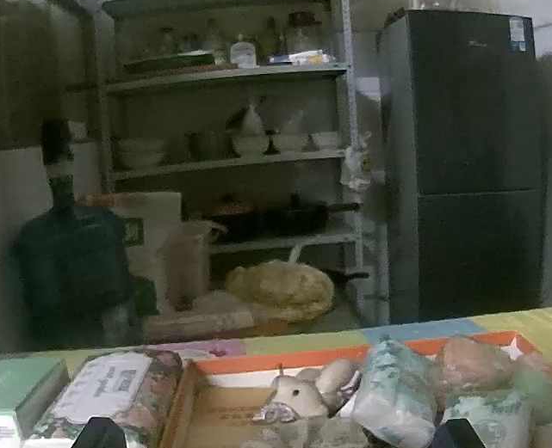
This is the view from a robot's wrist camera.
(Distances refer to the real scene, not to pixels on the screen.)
Determine the distance from the spot at (479,305) to the spot at (378,68). A rough figure will do.
Answer:
4 feet
Who is nearer to the camera, the spot at (378,68) or the spot at (516,109)?
Answer:
the spot at (516,109)
From the camera's viewpoint, is the spot at (108,246) closer in than the spot at (177,58)? Reply YES or NO.
Answer:
YES
Quick one: depth of the spot at (136,65)? A rough figure will do.
Answer:
7 feet
distance the spot at (177,58) and the spot at (108,246)
A rough figure will do.
Answer:
4 feet
What's the camera's distance to the spot at (479,305)? A rough figure will do.
Answer:
7 feet
